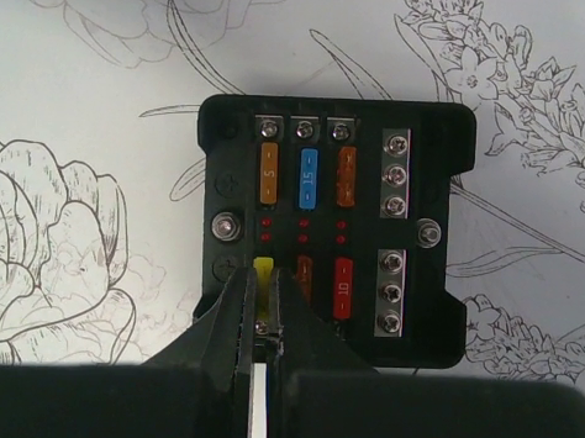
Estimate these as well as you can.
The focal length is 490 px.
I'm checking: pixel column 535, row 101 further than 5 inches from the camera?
Yep
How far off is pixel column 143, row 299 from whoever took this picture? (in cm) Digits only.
18.5
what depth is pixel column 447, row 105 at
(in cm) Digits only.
15.7
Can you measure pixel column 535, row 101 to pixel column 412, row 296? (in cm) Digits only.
9.2
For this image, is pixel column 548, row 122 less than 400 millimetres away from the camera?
Yep
